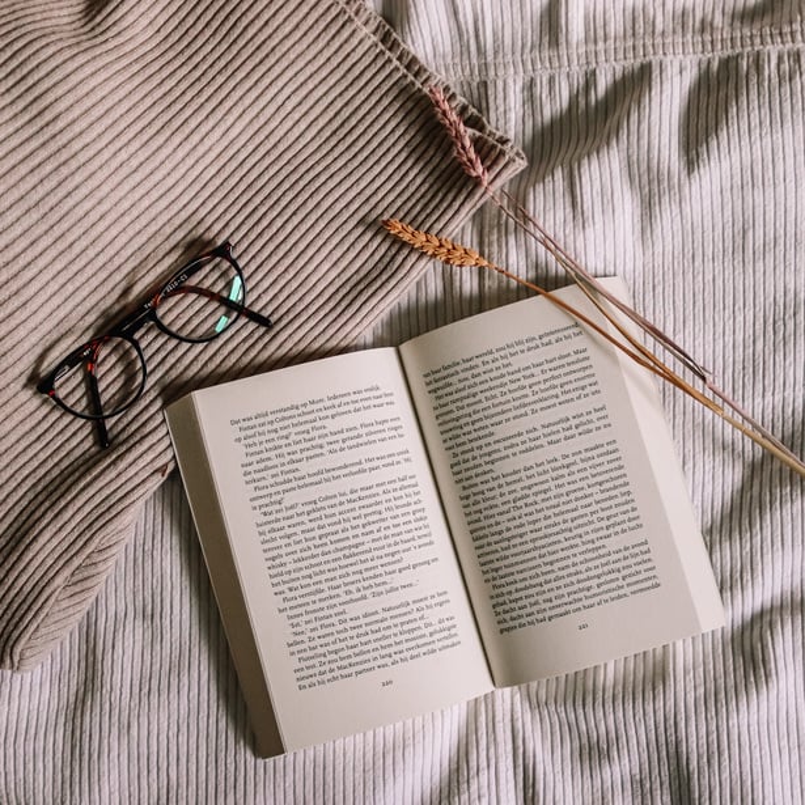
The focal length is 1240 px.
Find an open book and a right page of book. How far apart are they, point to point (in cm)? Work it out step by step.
Open book: pixel (437, 520), depth: about 68.5 cm
Right page of book: pixel (558, 490), depth: about 67.6 cm
Offset across the image: about 6.7 cm
Depth offset = 68.5 - 67.6 = 0.9 cm
Total distance = sqrt(offset across the image^2 + depth offset^2) = sqrt(6.7^2 + 0.9^2) = 6.8 cm
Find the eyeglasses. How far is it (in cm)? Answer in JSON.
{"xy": [121, 354], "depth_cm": 67.1}
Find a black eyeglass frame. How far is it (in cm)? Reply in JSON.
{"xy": [134, 325], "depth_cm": 66.4}
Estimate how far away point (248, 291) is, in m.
0.683
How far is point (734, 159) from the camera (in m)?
0.692
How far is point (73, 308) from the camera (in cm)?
66.5
